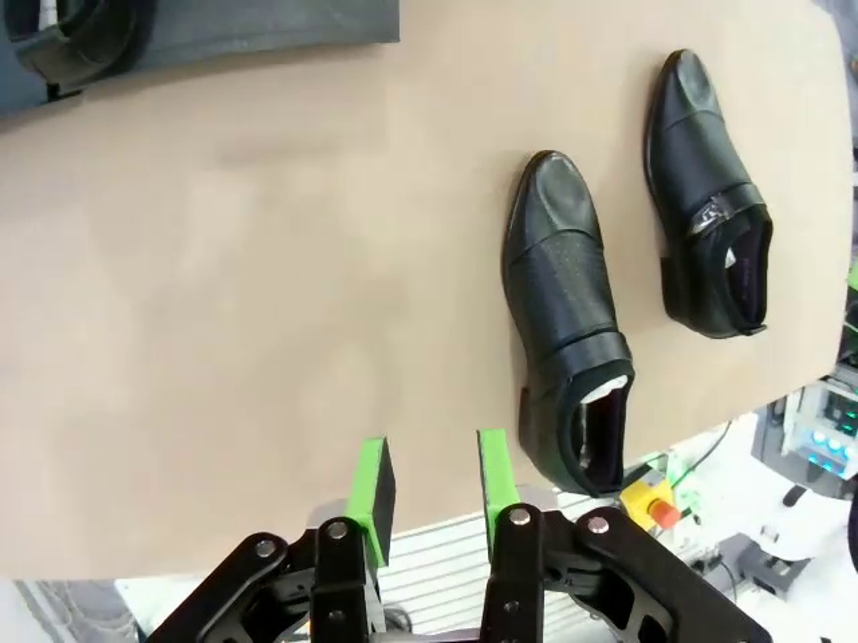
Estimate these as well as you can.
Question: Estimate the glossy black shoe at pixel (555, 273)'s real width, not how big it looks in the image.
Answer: The glossy black shoe at pixel (555, 273): about 7.6 centimeters.

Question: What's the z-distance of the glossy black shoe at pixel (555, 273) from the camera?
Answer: Approximately 34.2 centimeters.

